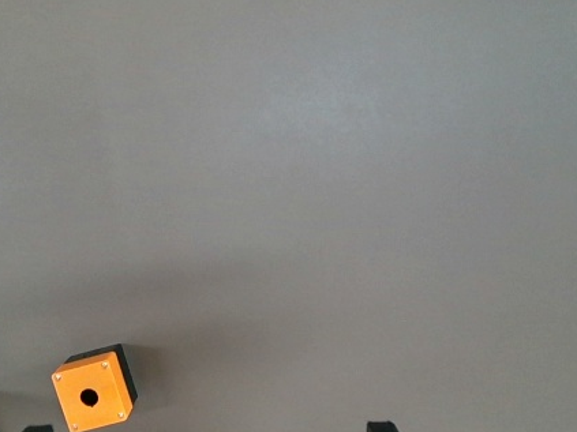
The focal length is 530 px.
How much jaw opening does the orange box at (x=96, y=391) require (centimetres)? 8.7 centimetres
